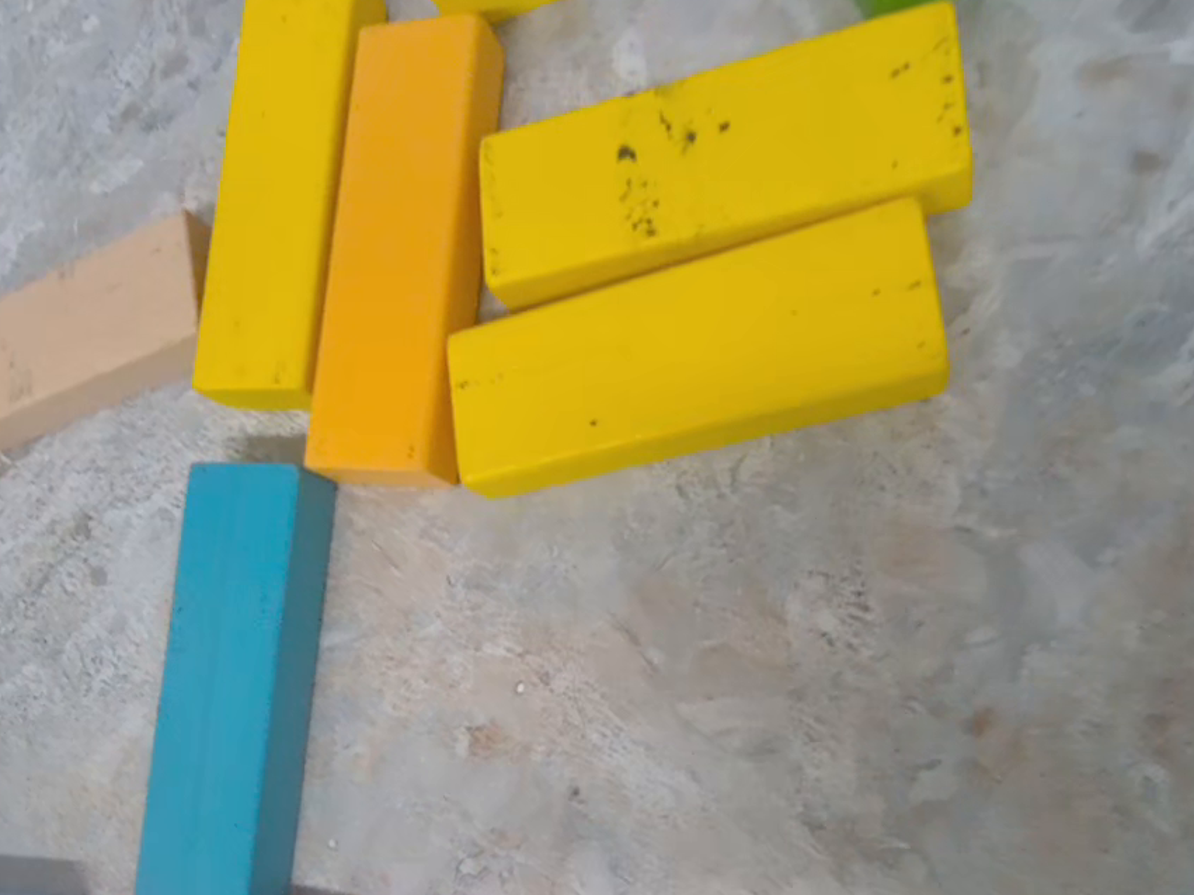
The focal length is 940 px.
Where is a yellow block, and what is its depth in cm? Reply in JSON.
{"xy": [821, 128], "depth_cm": 16.9}
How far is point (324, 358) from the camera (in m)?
0.200
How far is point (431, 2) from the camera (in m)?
0.221
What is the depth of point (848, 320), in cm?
16.3
